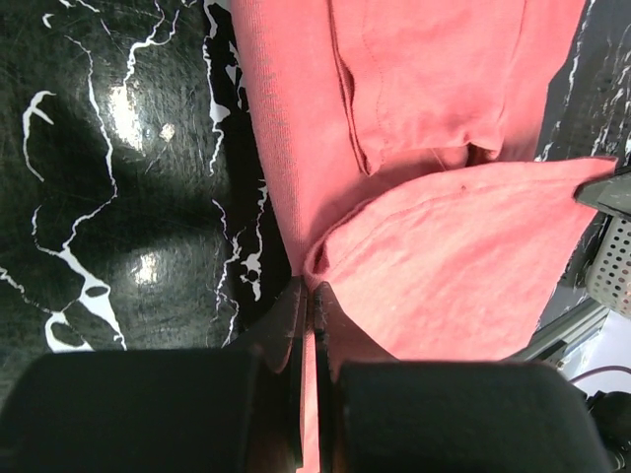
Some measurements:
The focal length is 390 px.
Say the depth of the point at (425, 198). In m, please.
roughly 0.20 m
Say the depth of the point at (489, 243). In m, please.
roughly 0.26 m
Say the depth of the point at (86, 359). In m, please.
roughly 0.03 m
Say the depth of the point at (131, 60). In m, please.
roughly 0.12 m
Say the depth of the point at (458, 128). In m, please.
roughly 0.20 m
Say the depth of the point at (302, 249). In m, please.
roughly 0.15 m
